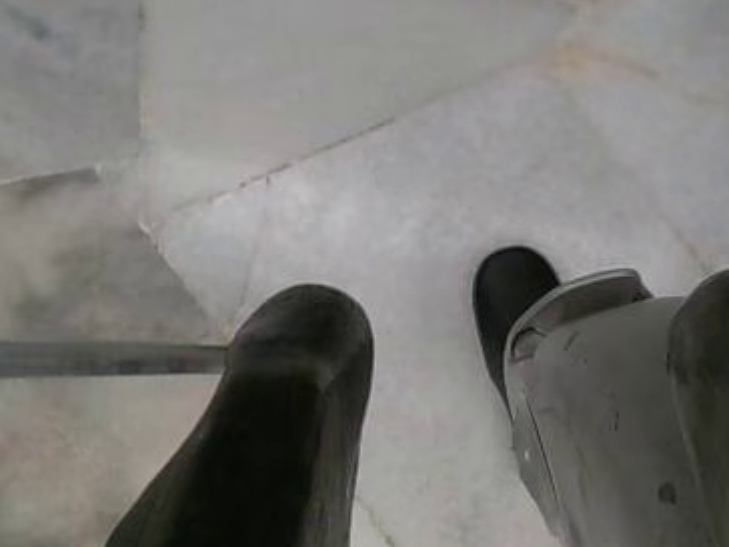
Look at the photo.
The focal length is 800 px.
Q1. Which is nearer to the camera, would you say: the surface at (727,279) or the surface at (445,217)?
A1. The surface at (727,279)

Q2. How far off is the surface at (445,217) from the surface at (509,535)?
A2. 243 mm

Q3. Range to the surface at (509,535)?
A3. 586 mm

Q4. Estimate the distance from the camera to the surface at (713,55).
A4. 558 mm

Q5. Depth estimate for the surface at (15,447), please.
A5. 628 mm

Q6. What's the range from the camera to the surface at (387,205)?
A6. 590 mm

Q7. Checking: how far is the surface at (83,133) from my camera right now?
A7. 616 mm

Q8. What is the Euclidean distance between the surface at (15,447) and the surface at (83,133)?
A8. 241 mm

